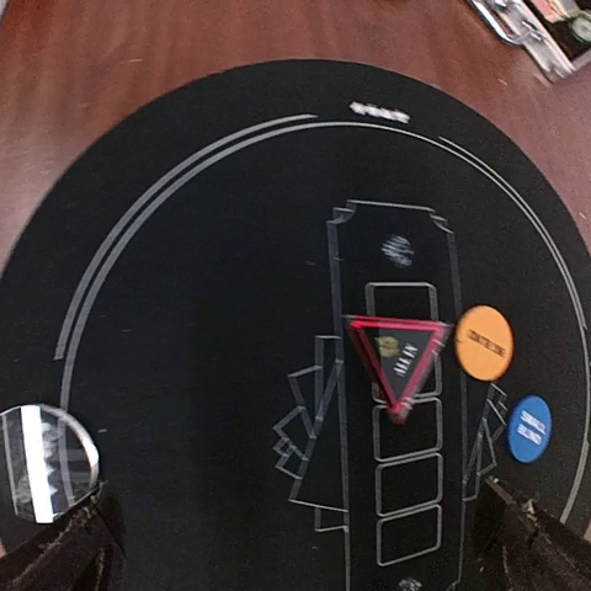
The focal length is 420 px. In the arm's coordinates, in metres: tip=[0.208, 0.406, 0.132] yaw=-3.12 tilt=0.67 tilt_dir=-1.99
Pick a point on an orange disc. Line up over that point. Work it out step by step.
Orange disc: at (484, 339)
Spot straight below the gripper: (228, 441)
Error right in the picture ≈ 0.166 m
Error up in the picture ≈ 0.051 m
Picture right, in the arm's axes = (cos(yaw), sin(yaw)) = (cos(-3.12), sin(-3.12)) = (-1.000, -0.022)
Picture up, in the arm's axes = (-sin(yaw), cos(yaw)) = (0.022, -1.000)
Move = error right × picture right + error up × picture up = 0.166 × (-1.000, -0.022) + 0.051 × (0.022, -1.000) = (-0.165, -0.055) m
Target = tip + move = (0.208, 0.406) + (-0.165, -0.055) = (0.043, 0.351) m
Distance to move = √((-0.165)² + (-0.055)²) = 0.174 m
Lined up before the move (within 0.02 m)? 0.174 ≥ 0.02, so no
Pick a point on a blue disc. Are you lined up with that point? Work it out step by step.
Blue disc: at (531, 418)
Spot straight below the gripper: (228, 441)
Error right in the picture ≈ 0.215 m
Error up in the picture ≈ -0.009 m (measured in the arm's xy plane; from this camera angle, the point appears above the landing spot)
Picture right, in the arm's axes = (cos(yaw), sin(yaw)) = (cos(-3.12), sin(-3.12)) = (-1.000, -0.022)
Picture up, in the arm's axes = (-sin(yaw), cos(yaw)) = (0.022, -1.000)
Move = error right × picture right + error up × picture up = 0.215 × (-1.000, -0.022) + (-0.009) × (0.022, -1.000) = (-0.215, 0.004) m
Target = tip + move = (0.208, 0.406) + (-0.215, 0.004) = (-0.007, 0.410) m
Distance to move = √((-0.215)² + 0.004²) = 0.215 m
Lined up (within 0.02 m)? 0.215 ≥ 0.02, so no
